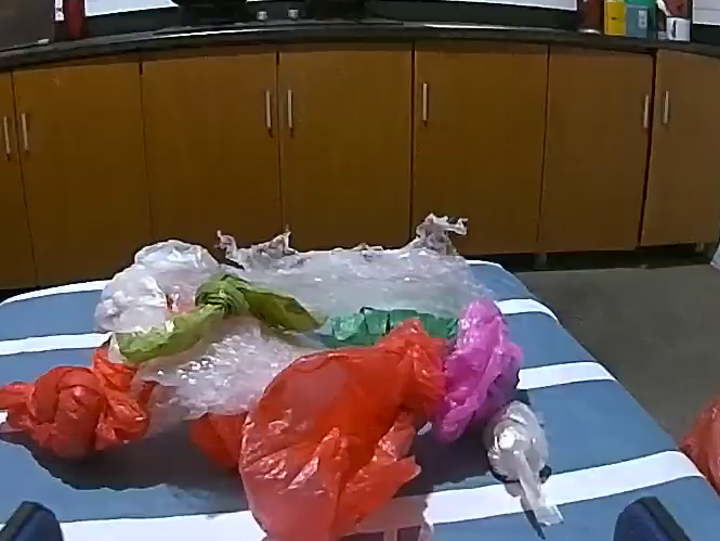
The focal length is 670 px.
Which way must the camera pan, left or right, for the magenta bag located at x=483, y=366 to leave the frame without ever passing the middle?
A. left
B. right

A

To group a napkin with the magenta bag located at x=483, y=366, which side of the photo, right or left, should it be placed on?
A. left
B. right

B

